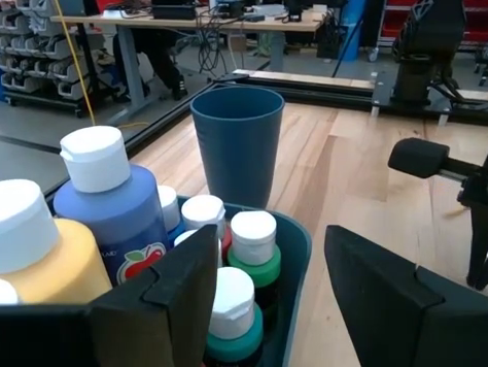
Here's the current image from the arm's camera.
(1) If the yellow bottle at x=33, y=249 were pushed farther away from the gripper in the camera view, which side of the gripper would it end up on, right or left?
A) right
B) left
Solution: B
(2) If the gripper slid straight sideways into the white cap at x=4, y=228, which side of the white cap at x=4, y=228, as the camera sees it, would take the hit, right or left?
A) left
B) right
Solution: B
(3) Would the test x < width / 2 evaluate to true for the white cap at x=4, y=228?
A) no
B) yes
Solution: B
